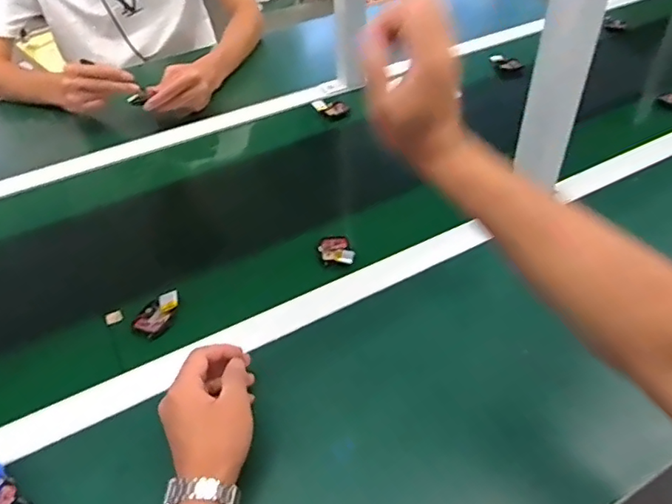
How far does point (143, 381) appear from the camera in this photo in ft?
2.126

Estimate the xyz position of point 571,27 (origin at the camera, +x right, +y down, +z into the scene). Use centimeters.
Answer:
(23.2, -22.1, 54.6)

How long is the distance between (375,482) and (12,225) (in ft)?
1.915

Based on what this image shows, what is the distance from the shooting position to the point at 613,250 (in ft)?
1.286

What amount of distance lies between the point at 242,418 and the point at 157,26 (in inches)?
35.72

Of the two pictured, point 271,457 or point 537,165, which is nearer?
point 271,457

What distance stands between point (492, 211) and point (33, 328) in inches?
22.00

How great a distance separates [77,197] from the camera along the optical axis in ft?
2.662

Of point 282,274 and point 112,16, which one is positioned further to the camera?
point 112,16

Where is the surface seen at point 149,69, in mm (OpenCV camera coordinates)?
(-379, -373, 1126)

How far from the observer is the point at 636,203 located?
0.863m

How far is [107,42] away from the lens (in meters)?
1.063

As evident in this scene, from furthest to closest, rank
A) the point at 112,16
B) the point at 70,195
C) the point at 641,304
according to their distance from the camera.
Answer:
the point at 112,16, the point at 70,195, the point at 641,304

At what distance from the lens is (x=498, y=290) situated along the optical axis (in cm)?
58.4

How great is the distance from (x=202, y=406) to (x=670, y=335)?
0.346 m

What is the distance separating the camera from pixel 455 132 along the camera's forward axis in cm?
42.4

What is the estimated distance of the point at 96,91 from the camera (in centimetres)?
85.9

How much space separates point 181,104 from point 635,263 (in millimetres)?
710

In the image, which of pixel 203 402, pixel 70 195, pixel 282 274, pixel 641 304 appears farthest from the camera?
pixel 70 195

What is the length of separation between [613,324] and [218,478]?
12.23 inches

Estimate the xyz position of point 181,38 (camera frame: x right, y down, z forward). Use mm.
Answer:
(-318, -439, 1138)

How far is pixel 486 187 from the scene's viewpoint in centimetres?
42.4

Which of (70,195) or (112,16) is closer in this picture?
(70,195)
